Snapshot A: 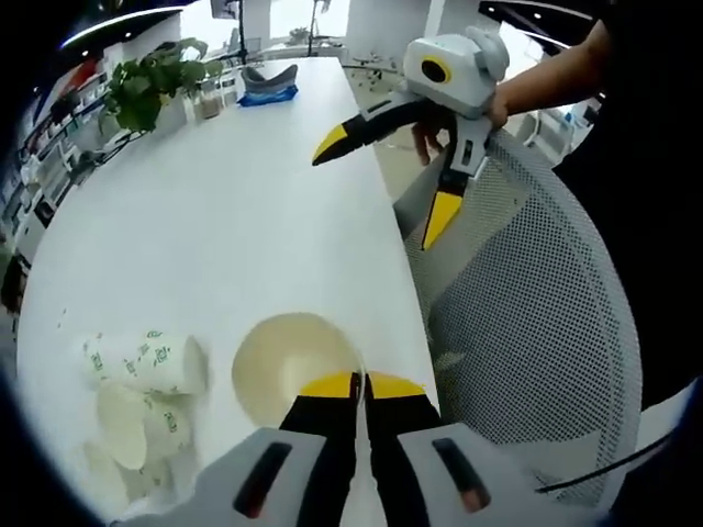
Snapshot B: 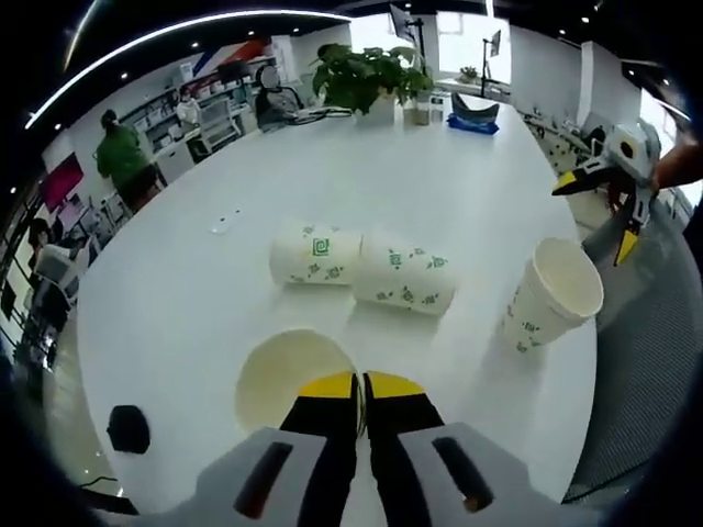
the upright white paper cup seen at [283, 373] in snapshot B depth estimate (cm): 12
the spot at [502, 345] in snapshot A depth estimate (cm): 19
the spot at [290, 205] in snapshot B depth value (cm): 38
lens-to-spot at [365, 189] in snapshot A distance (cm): 33
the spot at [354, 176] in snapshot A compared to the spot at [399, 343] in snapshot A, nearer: spot at [399, 343] in snapshot A
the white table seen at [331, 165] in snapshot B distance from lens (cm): 47
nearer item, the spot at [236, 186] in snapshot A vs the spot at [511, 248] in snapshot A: spot at [511, 248] in snapshot A
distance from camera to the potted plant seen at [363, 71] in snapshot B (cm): 48
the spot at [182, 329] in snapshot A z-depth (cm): 19
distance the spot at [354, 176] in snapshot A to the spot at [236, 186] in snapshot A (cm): 19
